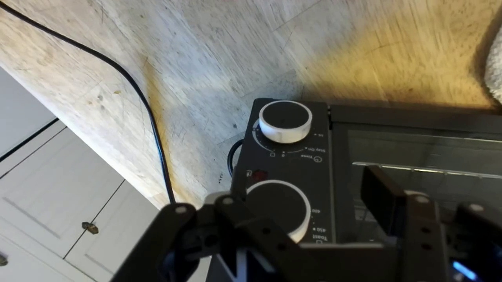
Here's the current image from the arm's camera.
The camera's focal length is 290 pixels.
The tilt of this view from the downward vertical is 37 degrees.
